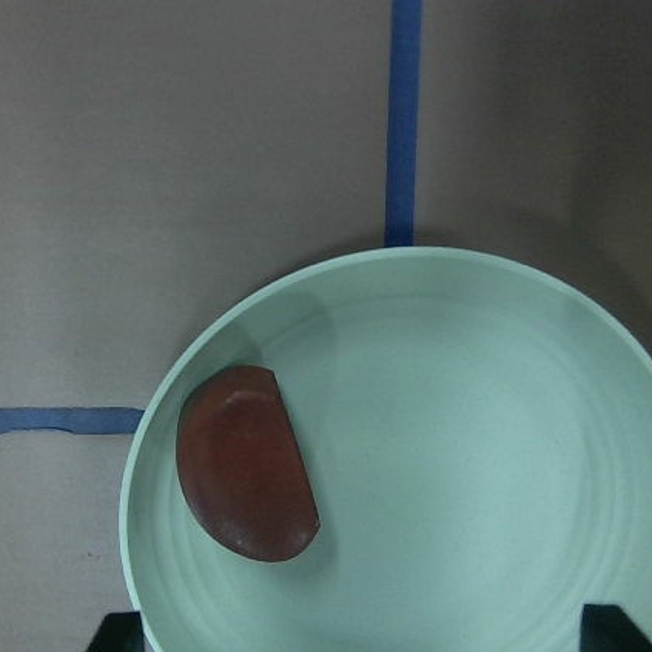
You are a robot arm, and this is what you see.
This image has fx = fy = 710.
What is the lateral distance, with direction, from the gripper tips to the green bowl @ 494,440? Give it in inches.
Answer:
2.2 inches right.
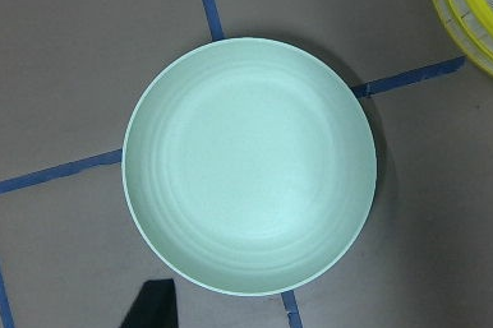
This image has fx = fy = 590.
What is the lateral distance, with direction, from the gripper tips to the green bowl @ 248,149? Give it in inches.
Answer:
2.5 inches left.
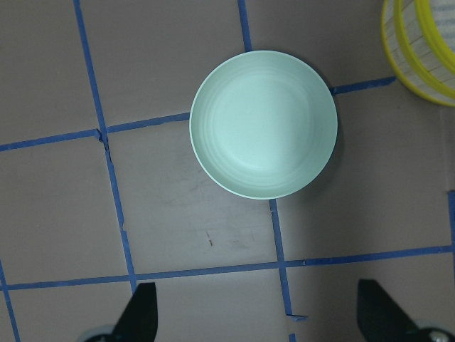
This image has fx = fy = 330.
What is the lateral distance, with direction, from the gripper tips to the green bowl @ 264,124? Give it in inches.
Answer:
1.4 inches right.
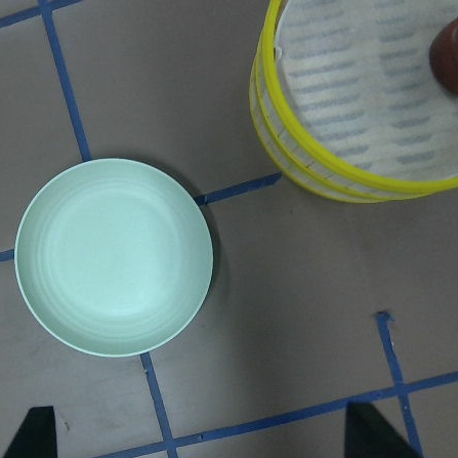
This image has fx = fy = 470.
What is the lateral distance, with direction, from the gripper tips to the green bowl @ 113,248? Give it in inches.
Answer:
2.5 inches left.
